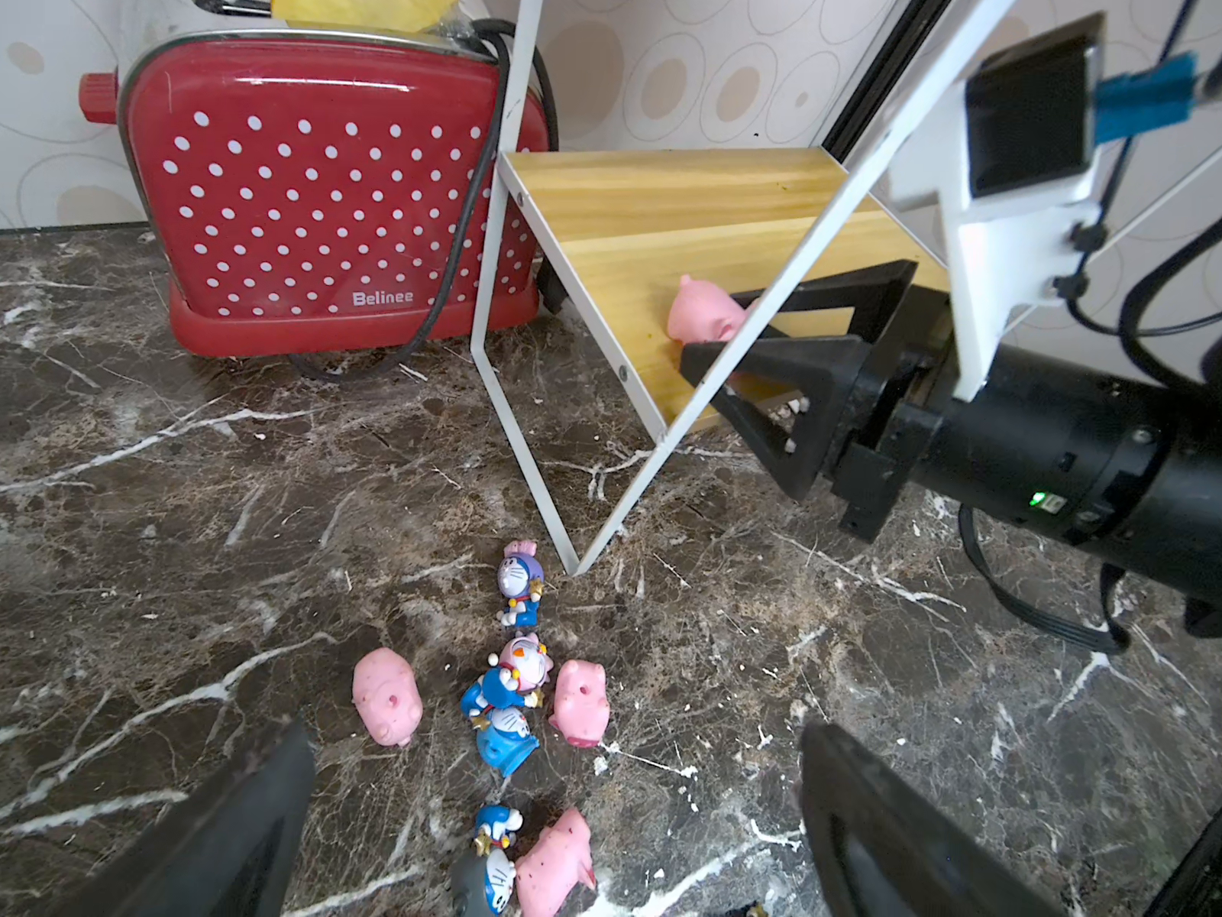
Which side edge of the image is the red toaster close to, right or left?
left
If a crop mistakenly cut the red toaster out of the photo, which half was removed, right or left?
left
